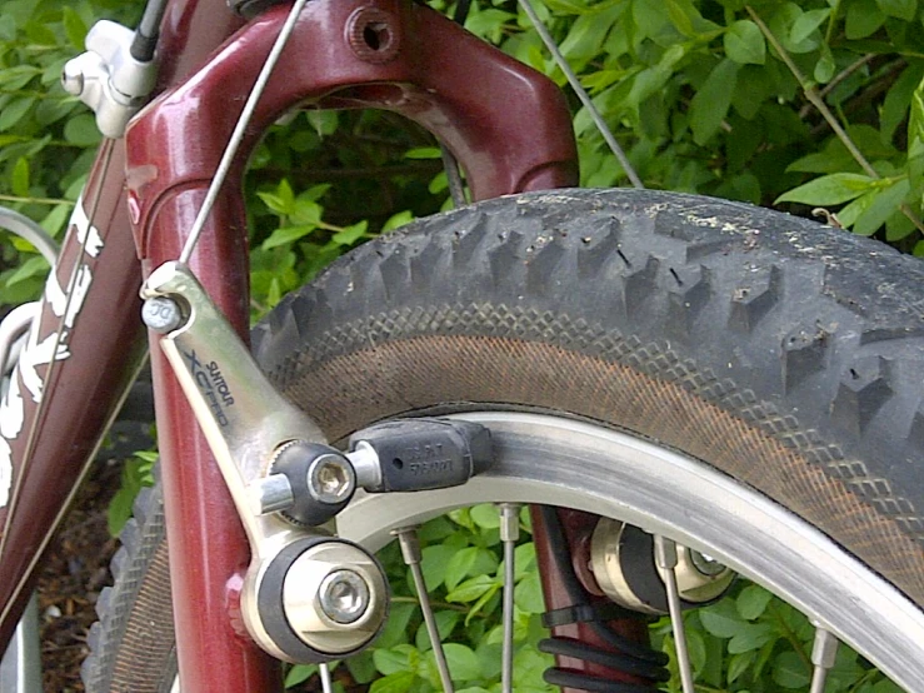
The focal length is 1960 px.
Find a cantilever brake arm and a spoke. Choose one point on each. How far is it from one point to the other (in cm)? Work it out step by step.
Cantilever brake arm: pixel (224, 390), depth ≈ 37.2 cm
Spoke: pixel (424, 599), depth ≈ 43.9 cm
Difference in the image plane ≈ 6.1 cm
Depth difference = 43.9 − 37.2 = 6.7 cm
Total distance = √(difference in the image plane² + depth difference²) = √(6.1² + 6.7²) = 9.1 cm
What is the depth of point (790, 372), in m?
0.333
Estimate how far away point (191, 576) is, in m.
0.393
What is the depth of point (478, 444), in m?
0.381
